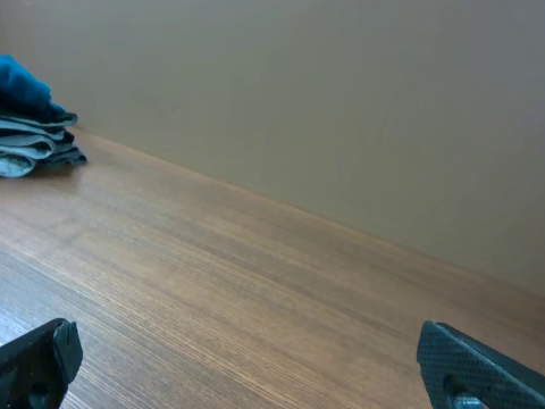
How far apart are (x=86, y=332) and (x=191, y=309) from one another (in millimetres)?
99

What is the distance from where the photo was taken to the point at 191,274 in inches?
16.61

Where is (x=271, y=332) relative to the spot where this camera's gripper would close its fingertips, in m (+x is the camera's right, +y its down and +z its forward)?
(0.005, 0.093, 0.273)

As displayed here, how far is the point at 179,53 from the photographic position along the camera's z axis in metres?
0.640

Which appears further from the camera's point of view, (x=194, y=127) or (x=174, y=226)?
(x=194, y=127)

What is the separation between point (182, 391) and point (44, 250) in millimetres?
234

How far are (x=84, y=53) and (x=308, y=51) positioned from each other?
47.1 centimetres

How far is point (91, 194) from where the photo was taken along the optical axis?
0.534 metres

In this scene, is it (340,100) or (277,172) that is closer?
(340,100)

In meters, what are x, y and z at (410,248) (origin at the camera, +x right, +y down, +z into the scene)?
(0.218, 0.069, 0.598)

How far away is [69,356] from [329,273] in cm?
42.3

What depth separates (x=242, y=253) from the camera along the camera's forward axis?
0.484 meters

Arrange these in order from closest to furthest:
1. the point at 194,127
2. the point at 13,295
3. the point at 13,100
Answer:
the point at 13,295 < the point at 13,100 < the point at 194,127

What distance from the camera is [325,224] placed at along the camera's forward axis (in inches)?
24.38

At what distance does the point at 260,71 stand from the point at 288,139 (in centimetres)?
11.9

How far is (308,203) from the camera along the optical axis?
2.102ft

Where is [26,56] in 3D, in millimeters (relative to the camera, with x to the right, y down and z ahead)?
(-550, -332, 784)

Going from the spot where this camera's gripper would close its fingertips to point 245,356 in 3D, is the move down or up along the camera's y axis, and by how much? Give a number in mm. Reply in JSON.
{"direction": "down", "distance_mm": 103}

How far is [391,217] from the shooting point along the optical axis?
1.948 feet

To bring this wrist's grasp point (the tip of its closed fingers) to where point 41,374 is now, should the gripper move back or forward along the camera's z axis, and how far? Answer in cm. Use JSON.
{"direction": "back", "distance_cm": 1.8}

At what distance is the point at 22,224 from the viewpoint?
428 millimetres

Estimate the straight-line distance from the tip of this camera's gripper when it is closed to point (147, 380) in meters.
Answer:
0.239

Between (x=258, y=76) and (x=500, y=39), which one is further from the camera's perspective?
(x=258, y=76)

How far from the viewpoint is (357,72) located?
54.2 centimetres

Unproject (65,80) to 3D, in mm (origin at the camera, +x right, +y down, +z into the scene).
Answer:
(-449, -270, 766)

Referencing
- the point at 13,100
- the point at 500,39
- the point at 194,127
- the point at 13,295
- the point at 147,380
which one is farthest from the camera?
the point at 194,127

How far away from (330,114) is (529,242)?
33.2 centimetres
